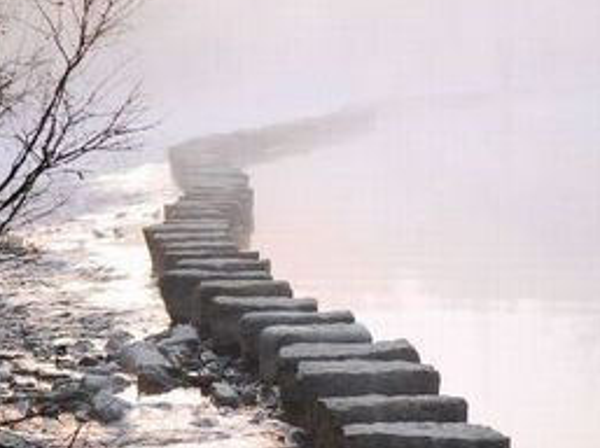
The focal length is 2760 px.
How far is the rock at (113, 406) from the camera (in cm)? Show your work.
Opposite edges: (89, 406), (132, 406)
True size: about 19.7 cm
Size in pixels = 132 - 89 = 43 px
Distance = focal length * true size / size in pixels = 2760 * 19.7 / 43 = 1264.5 cm
